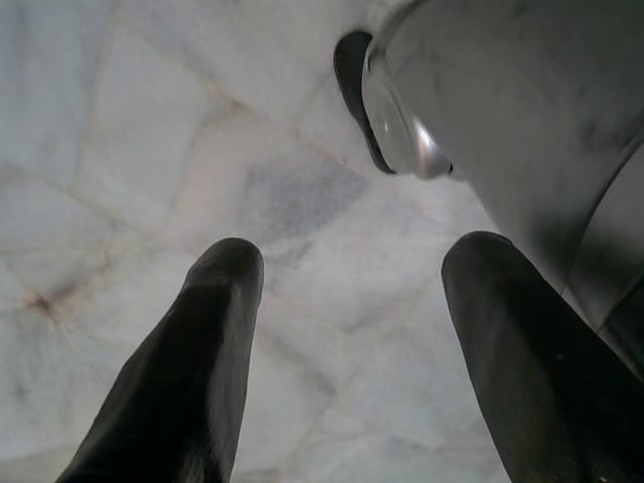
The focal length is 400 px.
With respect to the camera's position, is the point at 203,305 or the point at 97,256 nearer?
the point at 203,305

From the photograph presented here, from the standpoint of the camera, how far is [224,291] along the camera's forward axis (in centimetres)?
7.6

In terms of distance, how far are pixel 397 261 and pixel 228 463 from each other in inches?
21.79

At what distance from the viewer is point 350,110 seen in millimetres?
523

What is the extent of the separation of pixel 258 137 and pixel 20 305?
0.495 m

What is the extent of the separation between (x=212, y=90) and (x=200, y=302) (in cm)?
51.3

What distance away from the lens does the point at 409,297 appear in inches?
25.12

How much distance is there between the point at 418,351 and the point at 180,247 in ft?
1.387

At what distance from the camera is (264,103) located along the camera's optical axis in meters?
0.526

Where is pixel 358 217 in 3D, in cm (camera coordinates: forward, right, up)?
(58.9, 5.2, 3.9)

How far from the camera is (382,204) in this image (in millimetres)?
580

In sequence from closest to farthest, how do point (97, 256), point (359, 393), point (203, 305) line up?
point (203, 305), point (97, 256), point (359, 393)

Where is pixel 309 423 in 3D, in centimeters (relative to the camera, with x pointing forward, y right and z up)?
(76.8, -2.6, -33.9)

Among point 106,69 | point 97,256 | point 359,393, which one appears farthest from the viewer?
point 359,393

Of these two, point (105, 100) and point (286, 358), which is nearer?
point (105, 100)

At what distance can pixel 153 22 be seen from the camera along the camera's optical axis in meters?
0.497

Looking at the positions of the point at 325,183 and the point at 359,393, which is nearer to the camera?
the point at 325,183

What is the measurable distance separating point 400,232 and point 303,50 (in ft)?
0.917

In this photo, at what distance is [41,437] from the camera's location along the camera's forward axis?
809mm

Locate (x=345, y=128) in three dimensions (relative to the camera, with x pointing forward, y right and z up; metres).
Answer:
(0.537, 0.030, 0.154)

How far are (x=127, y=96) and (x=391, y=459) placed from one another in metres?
0.798

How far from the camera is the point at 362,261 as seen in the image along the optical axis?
2.019 feet

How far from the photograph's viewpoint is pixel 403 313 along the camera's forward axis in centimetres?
65.3
